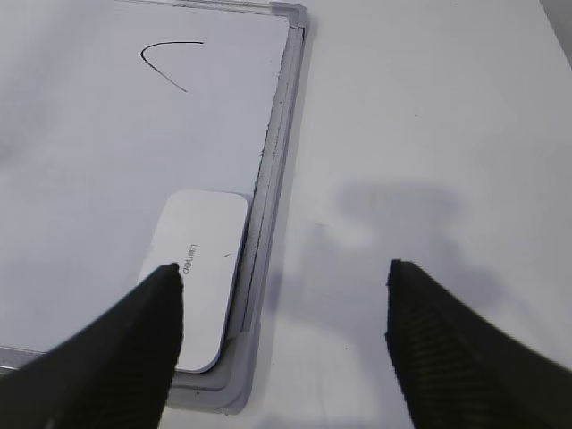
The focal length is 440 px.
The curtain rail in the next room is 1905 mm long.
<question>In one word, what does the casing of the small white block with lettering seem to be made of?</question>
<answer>Plastic</answer>
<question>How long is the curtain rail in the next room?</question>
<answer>1905 mm</answer>
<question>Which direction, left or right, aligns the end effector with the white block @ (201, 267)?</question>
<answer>left</answer>
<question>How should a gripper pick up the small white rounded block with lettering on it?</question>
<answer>Grip it by its long sides.</answer>
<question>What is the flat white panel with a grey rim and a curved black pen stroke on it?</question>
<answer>It looks like a whiteboard.</answer>
